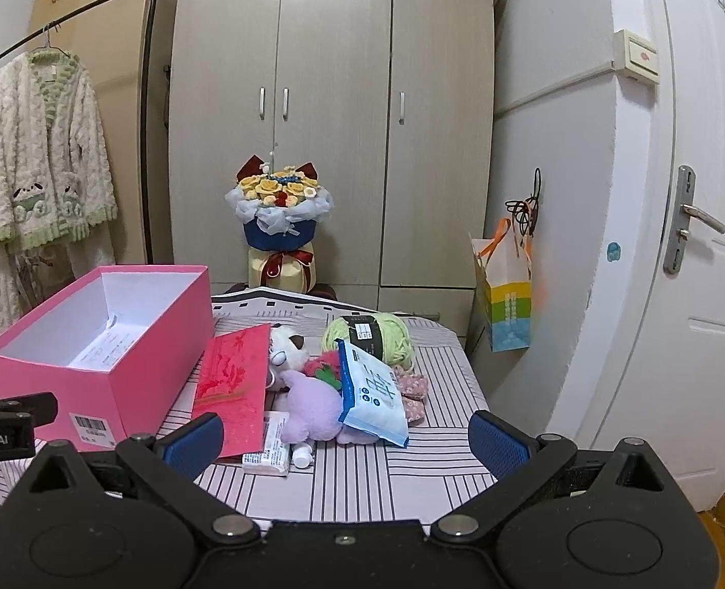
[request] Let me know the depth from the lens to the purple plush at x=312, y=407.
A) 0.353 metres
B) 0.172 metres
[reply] A)
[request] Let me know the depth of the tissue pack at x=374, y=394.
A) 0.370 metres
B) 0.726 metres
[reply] A)
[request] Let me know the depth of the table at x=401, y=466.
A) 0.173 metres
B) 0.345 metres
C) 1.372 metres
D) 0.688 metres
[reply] B)
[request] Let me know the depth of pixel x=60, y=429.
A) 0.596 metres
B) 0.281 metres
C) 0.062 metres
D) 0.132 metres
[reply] B)
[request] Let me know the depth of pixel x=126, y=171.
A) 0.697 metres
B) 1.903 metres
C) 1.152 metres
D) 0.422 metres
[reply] C)
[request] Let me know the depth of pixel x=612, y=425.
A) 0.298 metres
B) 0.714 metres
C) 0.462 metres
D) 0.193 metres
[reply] B)
